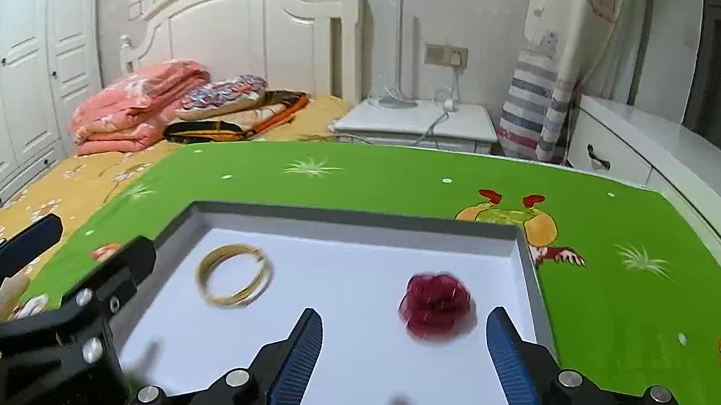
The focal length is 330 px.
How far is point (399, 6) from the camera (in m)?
1.069
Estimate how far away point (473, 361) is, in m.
0.181
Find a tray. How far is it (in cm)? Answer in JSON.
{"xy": [529, 272], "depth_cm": 20.8}
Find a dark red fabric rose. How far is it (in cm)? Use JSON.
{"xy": [436, 306], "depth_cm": 19.1}
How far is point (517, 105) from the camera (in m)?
0.963
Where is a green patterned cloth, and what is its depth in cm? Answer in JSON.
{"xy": [639, 309], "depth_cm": 21.1}
